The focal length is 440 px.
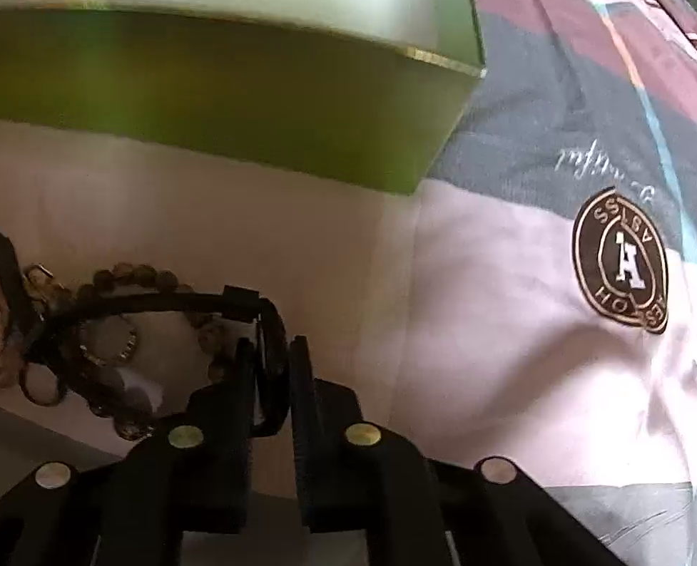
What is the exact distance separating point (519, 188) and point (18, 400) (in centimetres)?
22.6

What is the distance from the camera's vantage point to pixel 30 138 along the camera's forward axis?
0.488 feet

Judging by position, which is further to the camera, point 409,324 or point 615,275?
point 615,275

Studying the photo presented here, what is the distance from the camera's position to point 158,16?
101mm

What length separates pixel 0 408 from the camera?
0.114 metres

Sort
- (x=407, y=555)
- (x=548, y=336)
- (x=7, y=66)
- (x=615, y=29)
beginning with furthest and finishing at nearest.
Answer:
1. (x=615, y=29)
2. (x=548, y=336)
3. (x=7, y=66)
4. (x=407, y=555)

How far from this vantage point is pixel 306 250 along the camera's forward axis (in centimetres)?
16.1

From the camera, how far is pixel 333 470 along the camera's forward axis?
7.3 centimetres

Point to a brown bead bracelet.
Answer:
(138, 278)

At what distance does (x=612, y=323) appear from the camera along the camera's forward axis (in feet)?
0.578

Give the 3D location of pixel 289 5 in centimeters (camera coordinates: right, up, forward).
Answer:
(-2.8, 15.5, 20.9)

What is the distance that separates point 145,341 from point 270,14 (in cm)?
18.1

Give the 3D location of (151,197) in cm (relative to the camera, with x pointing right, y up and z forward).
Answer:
(-7.5, 3.2, 15.4)

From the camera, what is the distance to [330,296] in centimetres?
15.7

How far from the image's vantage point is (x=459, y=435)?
0.491ft

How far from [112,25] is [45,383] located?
12.2cm

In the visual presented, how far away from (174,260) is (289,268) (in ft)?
0.136

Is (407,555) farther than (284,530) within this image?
No
